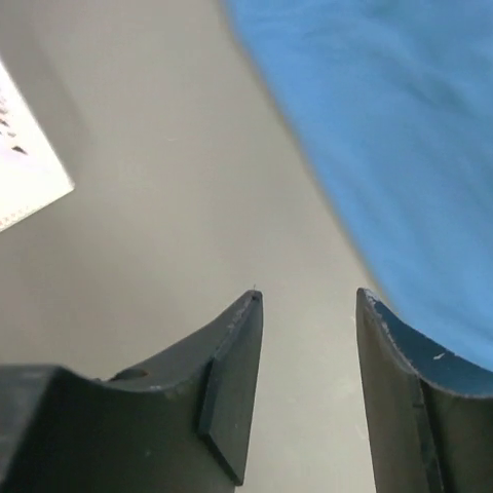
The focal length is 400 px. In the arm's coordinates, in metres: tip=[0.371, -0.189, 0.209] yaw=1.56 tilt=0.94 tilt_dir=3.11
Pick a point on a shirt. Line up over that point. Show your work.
Shirt: at (454, 154)
Where the gripper would land: (304, 285)
Gap right in the image ≈ 0.122 m
Gap up in the image ≈ 0.106 m
Image right, in the arm's axes = (cos(yaw), sin(yaw)) = (cos(1.56), sin(1.56)) = (0.011, 1.000)
Image up, in the arm's axes = (-sin(yaw), cos(yaw)) = (-1.000, 0.011)
Move = gap right × image right + gap up × image up = 0.122 × (0.011, 1.000) + 0.106 × (-1.000, 0.011) = (-0.105, 0.123) m
New position = tip + move = (0.371, -0.189) + (-0.105, 0.123) = (0.266, -0.066) m
Length of the move = √((-0.105)² + 0.123²) = 0.162 m
Already lined up (within 0.02 m)? 0.162 ≥ 0.02, so no
